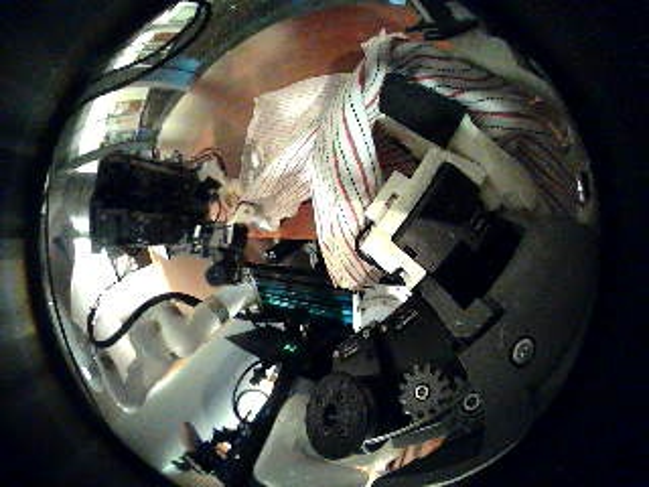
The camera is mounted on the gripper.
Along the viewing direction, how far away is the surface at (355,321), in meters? 0.369 meters.
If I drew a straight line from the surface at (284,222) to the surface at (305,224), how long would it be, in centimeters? 4.7 centimeters.
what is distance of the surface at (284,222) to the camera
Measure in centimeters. 31.2 centimeters.
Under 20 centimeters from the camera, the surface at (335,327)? No.
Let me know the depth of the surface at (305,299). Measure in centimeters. 42.6 centimeters.
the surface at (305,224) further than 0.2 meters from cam Yes.
